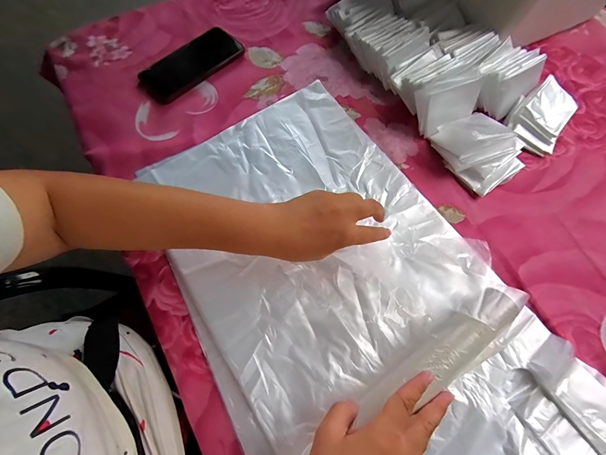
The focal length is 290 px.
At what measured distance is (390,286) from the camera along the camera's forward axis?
34.3 centimetres

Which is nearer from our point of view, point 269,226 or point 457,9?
point 269,226

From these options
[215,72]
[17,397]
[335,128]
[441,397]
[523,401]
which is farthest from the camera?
[215,72]

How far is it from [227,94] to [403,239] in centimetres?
33.8

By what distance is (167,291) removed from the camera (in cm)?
34.4

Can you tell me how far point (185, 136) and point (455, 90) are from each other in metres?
0.379

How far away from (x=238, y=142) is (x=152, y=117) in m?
0.144

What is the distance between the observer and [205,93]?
1.480ft

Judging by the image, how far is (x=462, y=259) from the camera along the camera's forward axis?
0.334 metres

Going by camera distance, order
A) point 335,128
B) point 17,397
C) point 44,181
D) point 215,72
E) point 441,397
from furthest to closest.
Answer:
point 215,72
point 335,128
point 441,397
point 44,181
point 17,397

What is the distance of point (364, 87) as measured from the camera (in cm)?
46.4

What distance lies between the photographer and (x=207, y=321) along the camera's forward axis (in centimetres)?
33.0

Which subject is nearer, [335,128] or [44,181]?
[44,181]

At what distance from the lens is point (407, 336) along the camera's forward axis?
319 mm

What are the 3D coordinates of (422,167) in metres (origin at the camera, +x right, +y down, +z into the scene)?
(0.171, -0.086, 0.416)

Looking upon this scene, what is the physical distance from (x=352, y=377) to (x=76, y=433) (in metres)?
0.234

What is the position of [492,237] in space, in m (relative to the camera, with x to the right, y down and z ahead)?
(0.244, 0.013, 0.376)

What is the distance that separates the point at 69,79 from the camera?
0.457 meters

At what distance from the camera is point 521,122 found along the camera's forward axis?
425 mm

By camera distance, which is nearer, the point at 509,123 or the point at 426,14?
the point at 509,123

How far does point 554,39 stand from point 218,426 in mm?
775

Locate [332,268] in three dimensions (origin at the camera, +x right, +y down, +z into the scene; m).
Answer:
(0.034, 0.048, 0.345)

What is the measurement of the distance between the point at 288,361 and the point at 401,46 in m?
0.456
